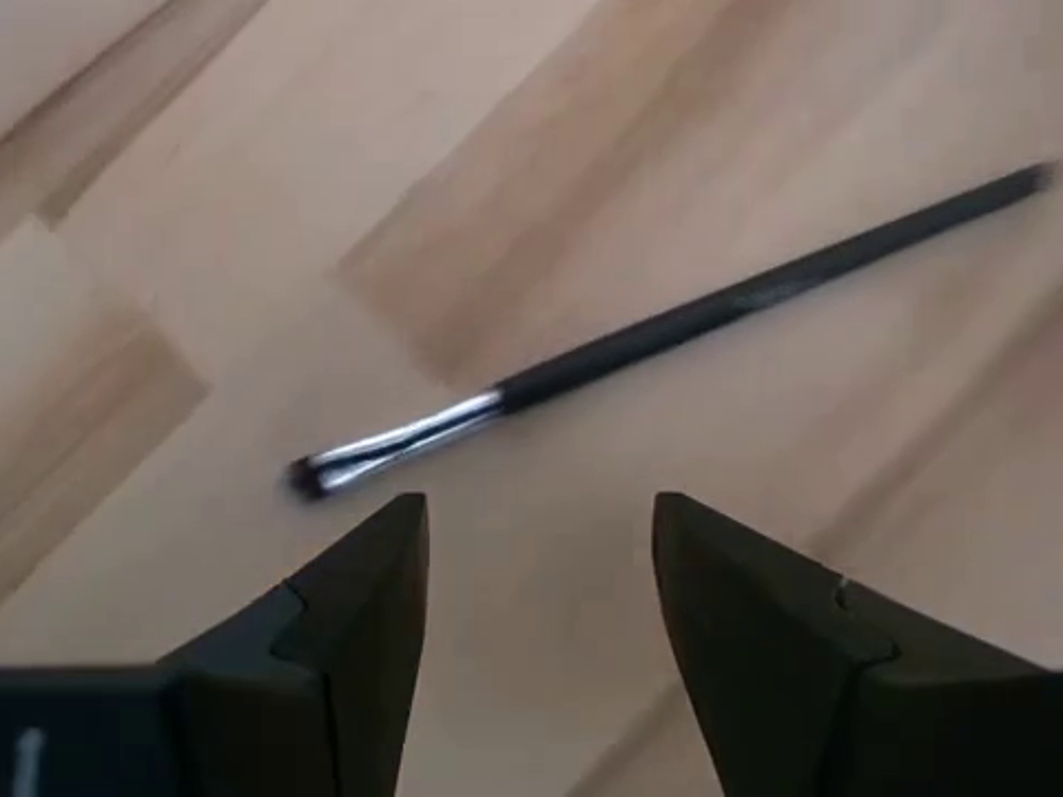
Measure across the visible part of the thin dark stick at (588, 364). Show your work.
True span ~ 14.4 cm
Opposite edges: (291, 486), (1049, 176)
Span in the image = sqrt((1049 - 291)**2 + (486 - 176)**2) = 819 px
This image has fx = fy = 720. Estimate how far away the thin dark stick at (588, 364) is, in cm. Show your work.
Distance = focal length * true span / span in the image = 720 * 14.4 / 819 = 12.7 cm
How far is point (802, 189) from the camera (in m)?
0.126
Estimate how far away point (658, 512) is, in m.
0.101
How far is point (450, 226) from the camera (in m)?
0.125
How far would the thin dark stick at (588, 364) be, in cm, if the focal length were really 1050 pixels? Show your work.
Distance = focal length * true span / span in the image = 1050 * 14.4 / 819 = 18.5 cm
